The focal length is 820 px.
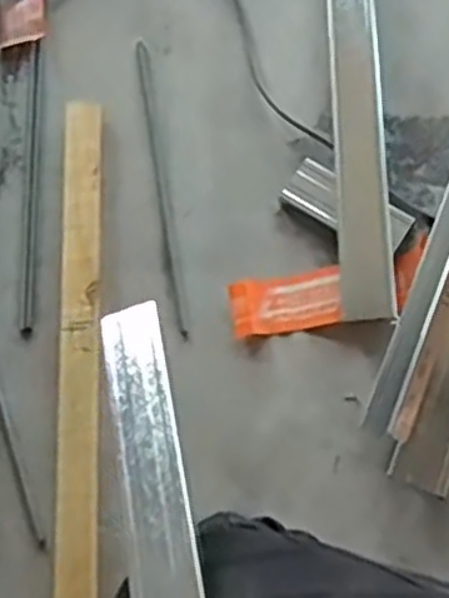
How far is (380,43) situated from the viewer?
0.80 meters

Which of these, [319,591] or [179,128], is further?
[179,128]

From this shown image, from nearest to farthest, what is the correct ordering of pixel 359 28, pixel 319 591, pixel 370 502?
pixel 319 591 < pixel 370 502 < pixel 359 28

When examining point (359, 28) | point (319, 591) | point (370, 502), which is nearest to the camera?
point (319, 591)

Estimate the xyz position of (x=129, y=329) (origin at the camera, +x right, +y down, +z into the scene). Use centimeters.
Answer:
(-7.6, 2.3, 68.3)

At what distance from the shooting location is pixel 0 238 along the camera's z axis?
809mm

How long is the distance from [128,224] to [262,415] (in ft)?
0.72

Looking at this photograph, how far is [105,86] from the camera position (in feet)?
2.73

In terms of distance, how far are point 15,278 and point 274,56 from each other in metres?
0.33

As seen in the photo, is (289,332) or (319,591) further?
(289,332)

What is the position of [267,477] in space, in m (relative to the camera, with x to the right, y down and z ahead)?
(0.038, 0.152, 0.742)

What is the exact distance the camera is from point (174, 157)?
817mm

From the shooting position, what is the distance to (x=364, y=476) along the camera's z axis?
2.397ft

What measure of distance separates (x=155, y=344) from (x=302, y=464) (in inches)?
6.96

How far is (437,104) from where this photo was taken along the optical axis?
79.4 centimetres

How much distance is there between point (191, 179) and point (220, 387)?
20.6cm

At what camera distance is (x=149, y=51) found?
839 millimetres

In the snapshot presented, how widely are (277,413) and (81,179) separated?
0.28 metres

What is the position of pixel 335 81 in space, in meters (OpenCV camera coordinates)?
(0.110, -0.215, 0.791)

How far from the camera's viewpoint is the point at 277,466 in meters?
0.74

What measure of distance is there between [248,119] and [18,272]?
267mm

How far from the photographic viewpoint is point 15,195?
2.694ft

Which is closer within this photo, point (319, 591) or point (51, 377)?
point (319, 591)
